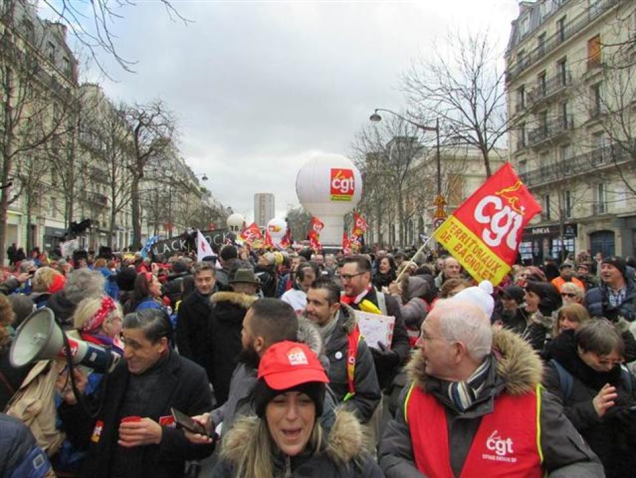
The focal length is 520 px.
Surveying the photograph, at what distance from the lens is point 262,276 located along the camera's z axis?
8.70m

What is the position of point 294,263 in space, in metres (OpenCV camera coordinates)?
(-0.45, 0.48, 10.05)

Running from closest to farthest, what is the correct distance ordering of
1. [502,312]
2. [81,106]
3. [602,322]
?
[602,322] < [502,312] < [81,106]

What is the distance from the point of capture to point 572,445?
207cm

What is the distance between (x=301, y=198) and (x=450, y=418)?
22065 mm

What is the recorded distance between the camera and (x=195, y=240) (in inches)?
568

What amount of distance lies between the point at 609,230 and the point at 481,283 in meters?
32.2

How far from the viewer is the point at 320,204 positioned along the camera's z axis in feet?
77.4

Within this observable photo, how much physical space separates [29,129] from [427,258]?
45.6 feet

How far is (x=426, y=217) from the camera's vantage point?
57.2 metres

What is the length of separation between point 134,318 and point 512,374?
1.95 meters

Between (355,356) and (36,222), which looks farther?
(36,222)

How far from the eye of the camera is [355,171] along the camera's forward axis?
936 inches

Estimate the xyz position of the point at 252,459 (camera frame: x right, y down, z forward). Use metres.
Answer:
(-0.24, 0.81, 1.91)

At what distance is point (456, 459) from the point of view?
2.12 meters

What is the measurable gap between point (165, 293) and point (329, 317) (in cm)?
532

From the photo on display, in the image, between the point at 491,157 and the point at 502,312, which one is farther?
the point at 491,157

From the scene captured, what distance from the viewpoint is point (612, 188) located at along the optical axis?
1265 inches

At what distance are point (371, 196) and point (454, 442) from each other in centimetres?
3797

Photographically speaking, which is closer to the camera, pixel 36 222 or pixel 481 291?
pixel 481 291

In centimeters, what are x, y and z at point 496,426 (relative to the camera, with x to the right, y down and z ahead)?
(73, 77, 211)

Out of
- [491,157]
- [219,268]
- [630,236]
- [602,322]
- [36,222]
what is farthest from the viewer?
[491,157]

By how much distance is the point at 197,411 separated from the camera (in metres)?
2.86
